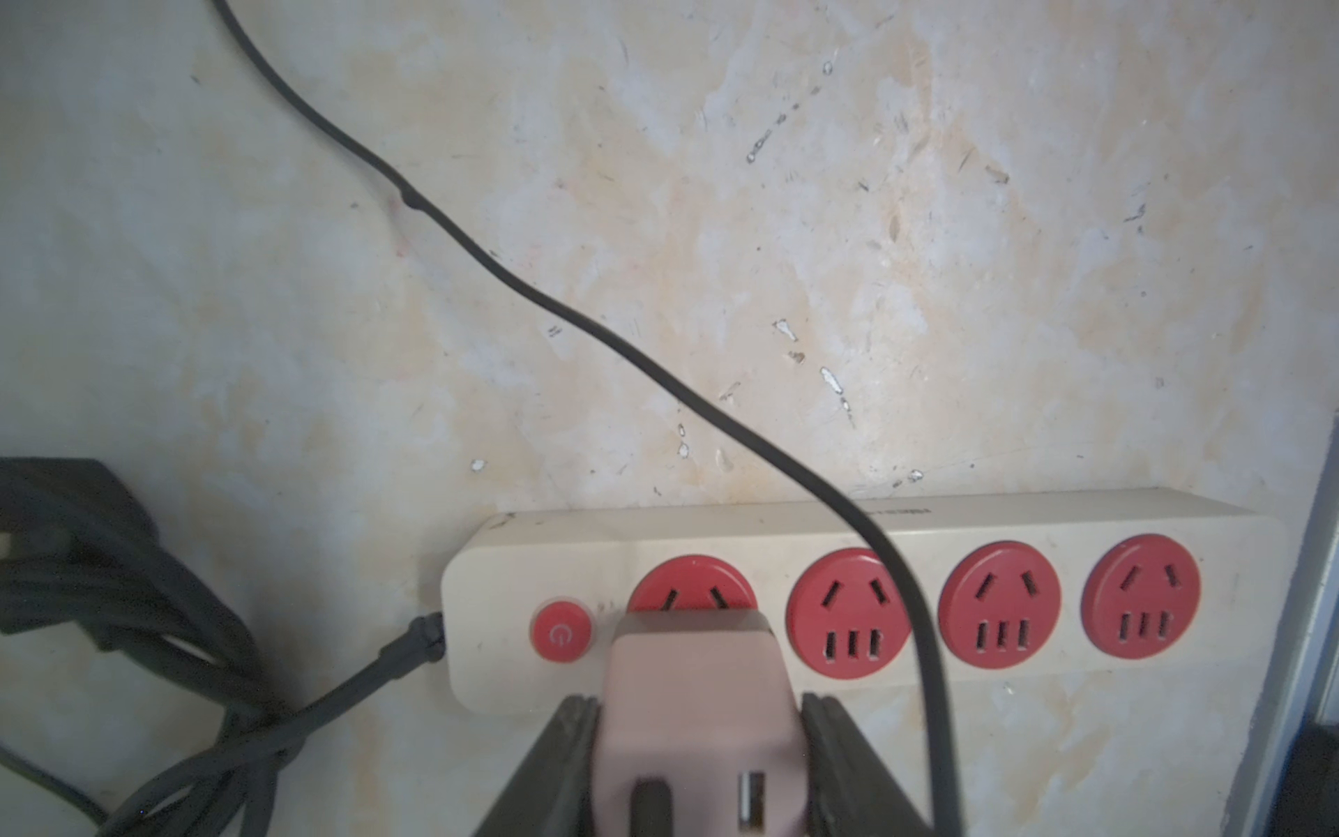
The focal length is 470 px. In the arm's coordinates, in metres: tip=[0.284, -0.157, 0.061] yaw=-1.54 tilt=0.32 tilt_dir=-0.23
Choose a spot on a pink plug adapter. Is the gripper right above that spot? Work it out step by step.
Pink plug adapter: at (697, 697)
Spot straight below the gripper: (684, 705)
Gap right in the picture ≈ 0.002 m
Gap up in the picture ≈ 0.010 m
Picture right, in the arm's axes = (cos(yaw), sin(yaw)) = (cos(-1.54), sin(-1.54)) = (0.031, -1.000)
Picture up, in the arm's axes = (-sin(yaw), cos(yaw)) = (1.000, 0.031)
Move = gap right · picture right + gap up · picture up = 0.002 · (0.031, -1.000) + 0.010 · (1.000, 0.031) = (0.010, -0.002) m
Target = tip + move = (0.284, -0.157) + (0.010, -0.002) = (0.294, -0.159) m
Distance to move = √(0.010² + (-0.002)²) = 0.010 m
Lined up (within 0.02 m)? 0.010 < 0.02, so yes
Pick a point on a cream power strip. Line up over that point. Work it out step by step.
Cream power strip: at (1013, 526)
Spot straight below the gripper: (684, 705)
Gap right in the picture ≈ 0.094 m
Gap up in the picture ≈ 0.022 m
Picture right, in the arm's axes = (cos(yaw), sin(yaw)) = (cos(-1.54), sin(-1.54)) = (0.031, -1.000)
Picture up, in the arm's axes = (-sin(yaw), cos(yaw)) = (1.000, 0.031)
Move = gap right · picture right + gap up · picture up = 0.094 · (0.031, -1.000) + 0.022 · (1.000, 0.031) = (0.025, -0.093) m
Target = tip + move = (0.284, -0.157) + (0.025, -0.093) = (0.309, -0.250) m
Distance to move = √(0.025² + (-0.093)²) = 0.096 m
Lined up to begin with (within 0.02 m)? 0.096 ≥ 0.02, so no
